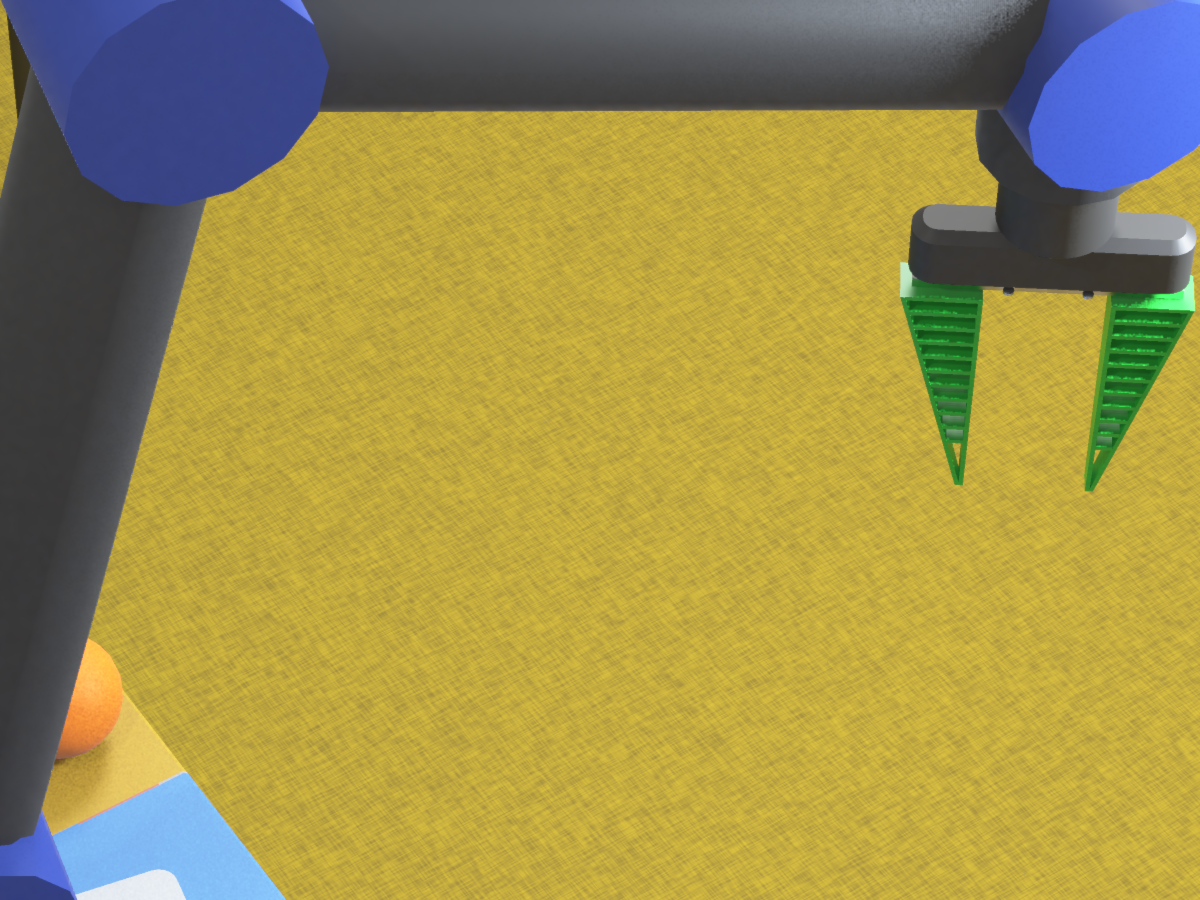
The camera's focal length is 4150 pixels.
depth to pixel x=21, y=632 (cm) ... 163
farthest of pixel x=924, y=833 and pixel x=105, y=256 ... pixel x=924, y=833
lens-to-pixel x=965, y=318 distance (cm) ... 180
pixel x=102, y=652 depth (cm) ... 203
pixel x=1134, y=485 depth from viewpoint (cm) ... 332
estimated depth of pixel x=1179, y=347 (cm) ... 343
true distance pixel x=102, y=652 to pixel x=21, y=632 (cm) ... 40
